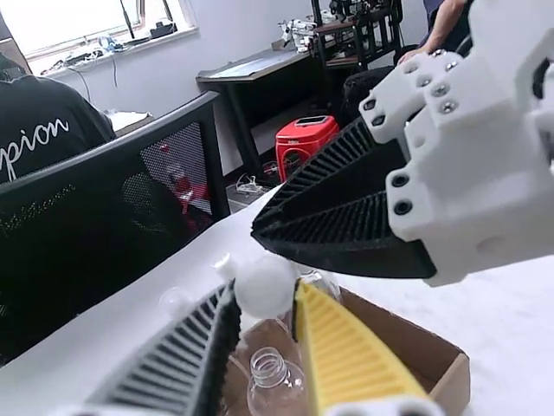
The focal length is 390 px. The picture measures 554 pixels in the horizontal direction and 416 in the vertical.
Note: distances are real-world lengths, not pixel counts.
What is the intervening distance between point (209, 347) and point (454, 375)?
0.718 ft

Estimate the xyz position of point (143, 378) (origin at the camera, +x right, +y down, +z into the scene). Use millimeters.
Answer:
(-28, 35, 81)

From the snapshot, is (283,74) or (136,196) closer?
(136,196)

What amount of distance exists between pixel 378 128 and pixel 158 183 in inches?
20.47

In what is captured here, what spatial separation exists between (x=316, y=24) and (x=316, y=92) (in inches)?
17.98

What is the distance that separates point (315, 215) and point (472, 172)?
57 mm

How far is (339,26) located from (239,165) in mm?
944

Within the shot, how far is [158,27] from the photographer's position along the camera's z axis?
2123 mm

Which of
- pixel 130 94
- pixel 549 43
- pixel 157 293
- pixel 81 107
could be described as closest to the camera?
pixel 549 43

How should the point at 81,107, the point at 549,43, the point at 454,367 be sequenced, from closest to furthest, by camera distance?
the point at 549,43 < the point at 454,367 < the point at 81,107

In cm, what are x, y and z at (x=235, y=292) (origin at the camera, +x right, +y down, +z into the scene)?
(-1.3, 2.5, 11.7)

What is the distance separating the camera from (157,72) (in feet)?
7.042

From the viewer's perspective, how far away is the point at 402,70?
14.9 centimetres

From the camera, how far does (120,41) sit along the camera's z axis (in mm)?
2204

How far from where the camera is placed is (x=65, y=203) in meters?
0.502

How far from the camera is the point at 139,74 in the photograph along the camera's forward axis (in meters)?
2.098

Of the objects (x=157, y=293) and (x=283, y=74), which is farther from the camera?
(x=283, y=74)

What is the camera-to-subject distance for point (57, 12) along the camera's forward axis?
6.983 ft

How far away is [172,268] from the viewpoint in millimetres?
551

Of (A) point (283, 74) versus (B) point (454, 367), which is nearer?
(B) point (454, 367)

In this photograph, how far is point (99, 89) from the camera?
6.611ft

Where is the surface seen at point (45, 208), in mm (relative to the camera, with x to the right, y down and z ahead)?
(-290, 0, 487)

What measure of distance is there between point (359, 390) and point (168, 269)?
1.653 feet
